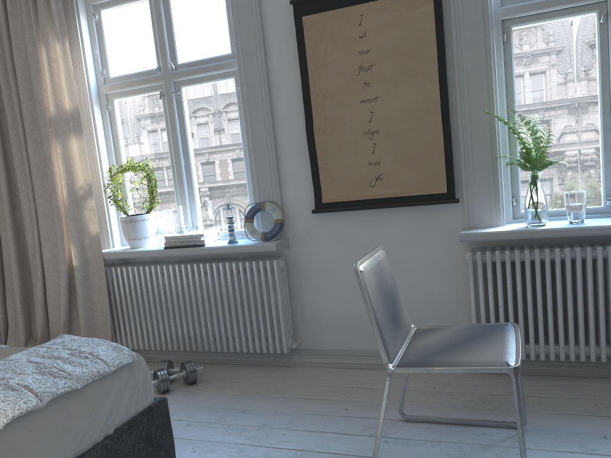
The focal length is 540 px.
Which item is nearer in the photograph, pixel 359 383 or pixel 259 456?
pixel 259 456

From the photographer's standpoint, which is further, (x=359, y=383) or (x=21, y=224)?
(x=21, y=224)

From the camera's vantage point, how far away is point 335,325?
10.1 ft

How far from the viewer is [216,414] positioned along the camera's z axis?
262cm

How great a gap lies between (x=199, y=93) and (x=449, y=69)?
151 cm

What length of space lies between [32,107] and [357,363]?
250 cm

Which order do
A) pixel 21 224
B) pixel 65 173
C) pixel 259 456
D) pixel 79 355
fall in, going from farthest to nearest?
pixel 21 224, pixel 65 173, pixel 259 456, pixel 79 355

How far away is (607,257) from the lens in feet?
8.02

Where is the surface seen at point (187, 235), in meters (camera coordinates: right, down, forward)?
(-0.69, 0.04, 3.17)

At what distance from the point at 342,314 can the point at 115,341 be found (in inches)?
60.2

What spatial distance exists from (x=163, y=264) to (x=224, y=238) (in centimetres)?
40

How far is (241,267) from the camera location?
10.1 ft

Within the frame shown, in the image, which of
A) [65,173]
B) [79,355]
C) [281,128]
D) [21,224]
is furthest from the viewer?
[21,224]

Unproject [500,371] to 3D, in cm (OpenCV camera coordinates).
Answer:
(61, 44, 168)

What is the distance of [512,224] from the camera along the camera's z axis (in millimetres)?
2722

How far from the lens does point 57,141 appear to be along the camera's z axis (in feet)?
10.8

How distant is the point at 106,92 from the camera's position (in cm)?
351

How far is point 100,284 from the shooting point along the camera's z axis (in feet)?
11.2

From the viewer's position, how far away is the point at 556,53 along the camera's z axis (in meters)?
2.62

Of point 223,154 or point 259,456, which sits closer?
point 259,456

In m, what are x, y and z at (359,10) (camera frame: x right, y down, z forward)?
(0.27, -1.10, 2.75)

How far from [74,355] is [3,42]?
2419 mm

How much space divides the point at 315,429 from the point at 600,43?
2195 millimetres
